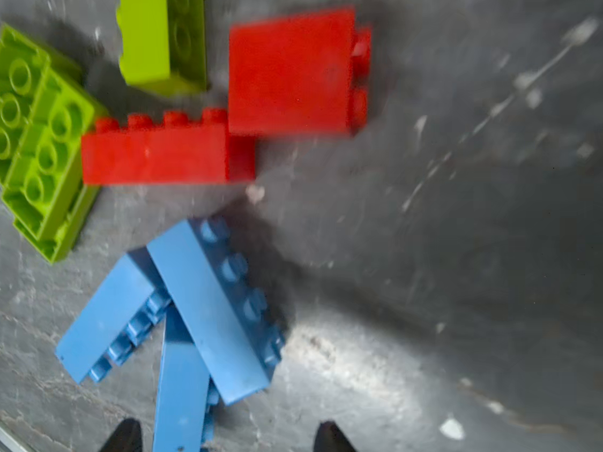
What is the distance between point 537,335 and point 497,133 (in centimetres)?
6.5

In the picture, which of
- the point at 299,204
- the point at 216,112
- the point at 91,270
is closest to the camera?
the point at 216,112

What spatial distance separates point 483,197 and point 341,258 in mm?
51

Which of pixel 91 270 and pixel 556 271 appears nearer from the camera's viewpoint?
pixel 556 271

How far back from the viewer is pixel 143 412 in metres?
0.174

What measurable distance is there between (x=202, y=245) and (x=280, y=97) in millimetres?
54

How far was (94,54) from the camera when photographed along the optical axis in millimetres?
157

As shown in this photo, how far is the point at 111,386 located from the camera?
0.578 feet

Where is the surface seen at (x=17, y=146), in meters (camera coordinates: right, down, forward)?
(-0.128, -0.034, 0.143)

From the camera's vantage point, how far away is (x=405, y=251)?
14.2 cm

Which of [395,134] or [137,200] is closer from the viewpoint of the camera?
[395,134]

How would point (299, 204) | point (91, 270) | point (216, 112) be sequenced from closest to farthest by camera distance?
1. point (216, 112)
2. point (299, 204)
3. point (91, 270)

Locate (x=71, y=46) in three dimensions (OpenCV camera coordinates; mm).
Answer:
(-112, -82, 159)

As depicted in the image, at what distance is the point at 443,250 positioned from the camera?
139mm

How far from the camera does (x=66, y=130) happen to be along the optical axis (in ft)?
0.468

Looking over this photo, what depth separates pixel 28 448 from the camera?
19.7 cm

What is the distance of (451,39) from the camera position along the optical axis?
0.131 metres

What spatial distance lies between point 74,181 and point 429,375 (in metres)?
0.162

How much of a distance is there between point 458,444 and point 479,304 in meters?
0.051

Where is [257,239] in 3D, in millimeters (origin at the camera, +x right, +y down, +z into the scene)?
(-20, 5, 152)

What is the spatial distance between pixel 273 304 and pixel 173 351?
0.149 ft

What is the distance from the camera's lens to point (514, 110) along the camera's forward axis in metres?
0.131
